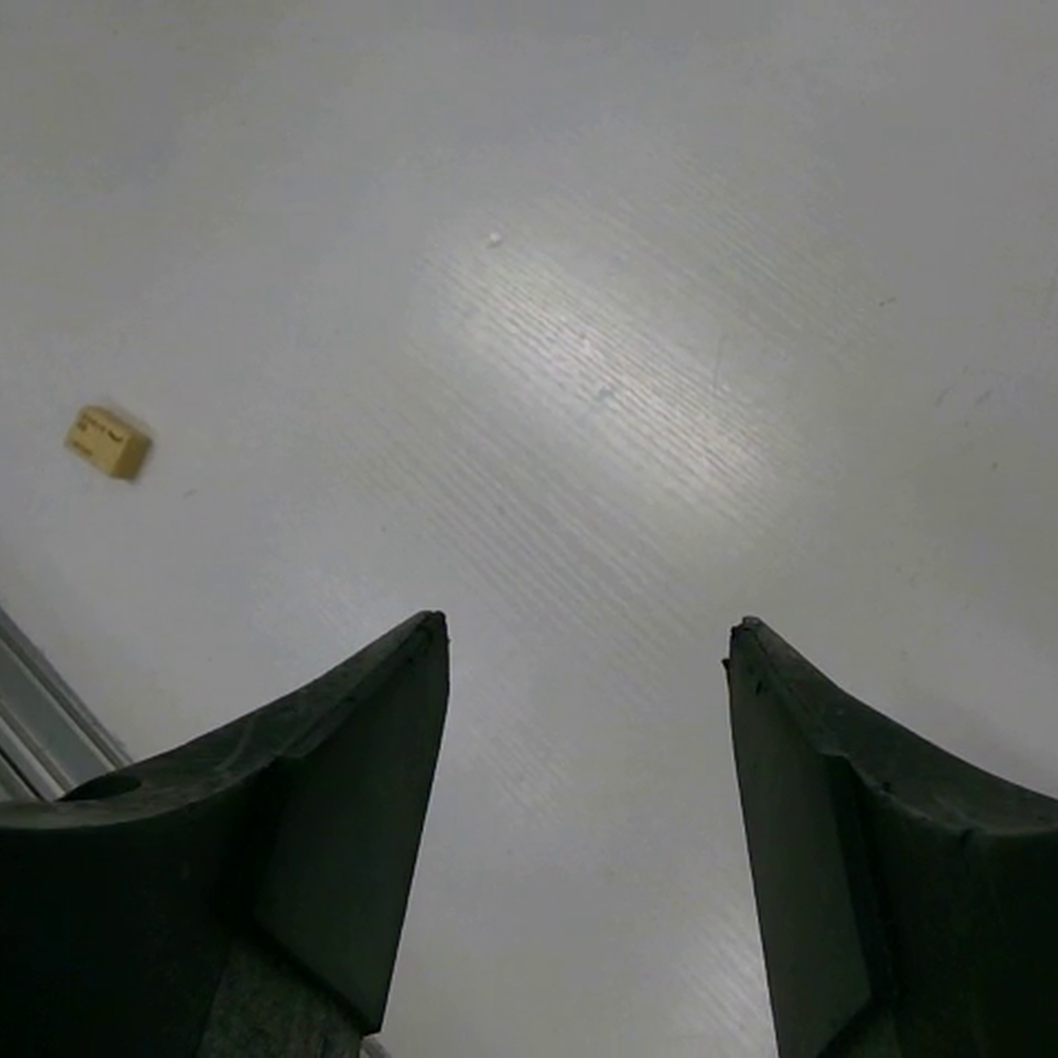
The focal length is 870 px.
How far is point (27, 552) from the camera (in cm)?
40.5
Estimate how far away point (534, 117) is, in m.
0.342
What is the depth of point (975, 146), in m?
0.294
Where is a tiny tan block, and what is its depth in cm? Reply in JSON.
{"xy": [102, 439], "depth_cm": 38.2}
